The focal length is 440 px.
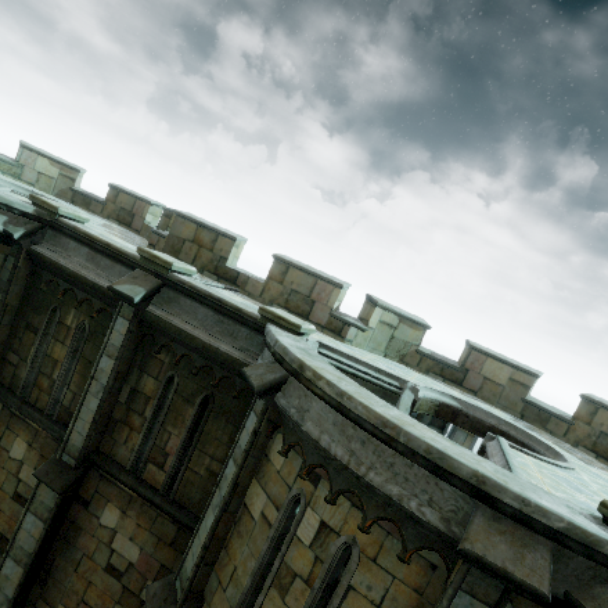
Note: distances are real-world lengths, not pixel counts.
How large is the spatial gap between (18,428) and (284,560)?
841 cm

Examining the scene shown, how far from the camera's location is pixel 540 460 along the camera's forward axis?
7.42m

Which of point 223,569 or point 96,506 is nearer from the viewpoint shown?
point 223,569

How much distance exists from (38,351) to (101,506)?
4.09 meters

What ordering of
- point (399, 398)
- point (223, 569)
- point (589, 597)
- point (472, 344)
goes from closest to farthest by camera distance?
point (589, 597) → point (223, 569) → point (399, 398) → point (472, 344)

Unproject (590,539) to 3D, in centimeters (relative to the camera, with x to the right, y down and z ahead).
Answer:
(285, 234, 409)

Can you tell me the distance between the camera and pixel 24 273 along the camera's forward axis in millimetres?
11235

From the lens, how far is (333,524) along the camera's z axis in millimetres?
5631

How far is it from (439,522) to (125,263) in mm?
8424

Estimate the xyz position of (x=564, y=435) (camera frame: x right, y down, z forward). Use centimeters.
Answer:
(733, 372, 1185)

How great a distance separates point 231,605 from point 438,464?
4.25 meters

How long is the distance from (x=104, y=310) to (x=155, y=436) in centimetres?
317

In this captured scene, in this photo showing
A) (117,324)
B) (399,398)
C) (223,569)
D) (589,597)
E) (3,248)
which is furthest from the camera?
(3,248)

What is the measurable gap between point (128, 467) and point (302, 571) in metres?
5.72

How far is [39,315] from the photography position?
11.2 meters

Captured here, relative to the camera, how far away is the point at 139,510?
31.6 feet

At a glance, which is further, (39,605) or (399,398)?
(39,605)

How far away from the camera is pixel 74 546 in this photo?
9979 millimetres

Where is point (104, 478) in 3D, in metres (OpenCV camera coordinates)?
(-4.54, 4.02, 10.05)

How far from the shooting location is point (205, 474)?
9.27 metres

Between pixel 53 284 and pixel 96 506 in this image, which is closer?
pixel 96 506

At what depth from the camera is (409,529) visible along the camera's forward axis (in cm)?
502

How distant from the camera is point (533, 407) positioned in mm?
12549
